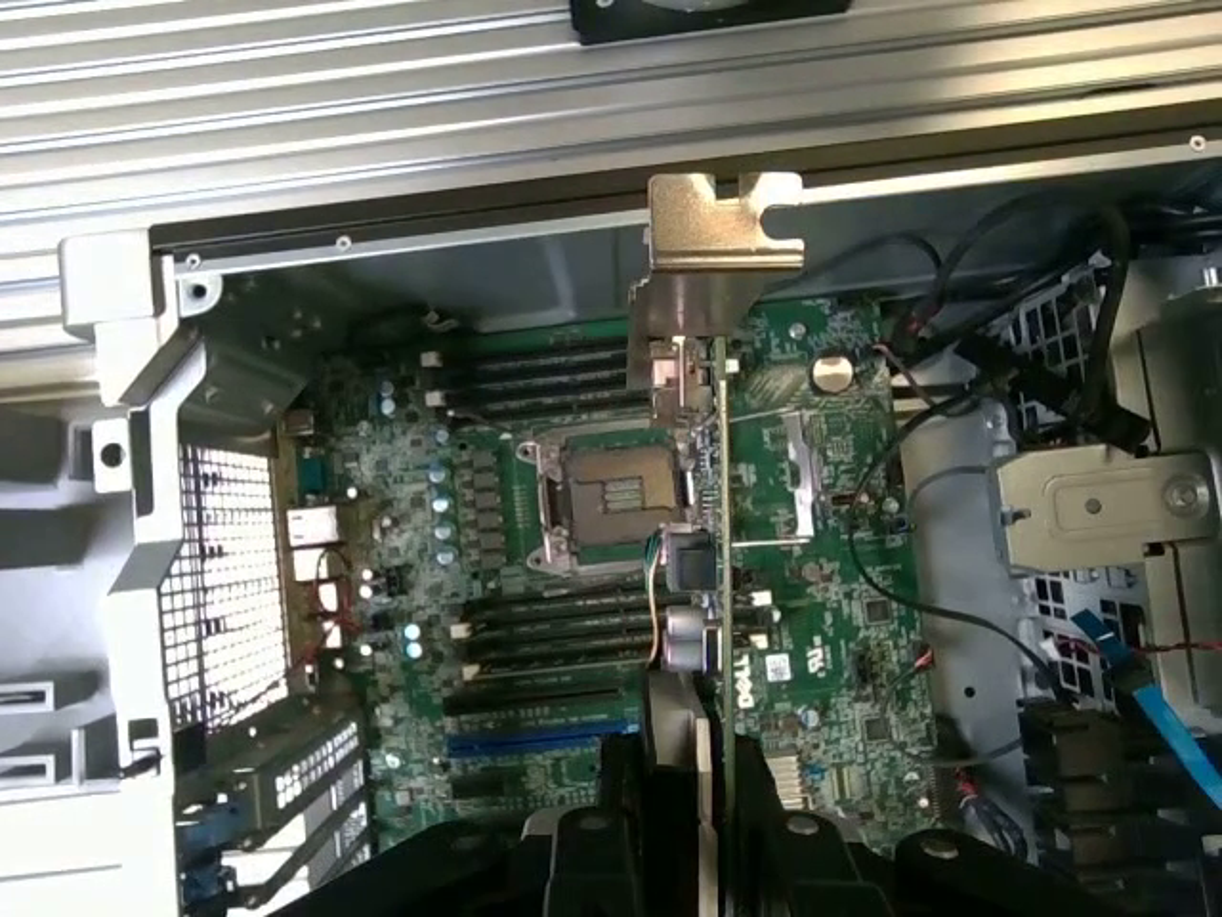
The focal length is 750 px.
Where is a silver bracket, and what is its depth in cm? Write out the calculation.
Pixel: (1075, 507)
Opposite edges: (1100, 446), (1113, 564)
Span in pixels = sqrt((1113 - 1100)^2 + (564 - 446)^2) = 119 px
Real span: about 4.7 cm
Depth = focal length * real span / span in pixels = 750 * 4.7 / 119 = 29.6 cm
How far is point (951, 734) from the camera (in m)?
0.381
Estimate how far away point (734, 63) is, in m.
0.420
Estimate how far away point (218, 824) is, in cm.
25.9
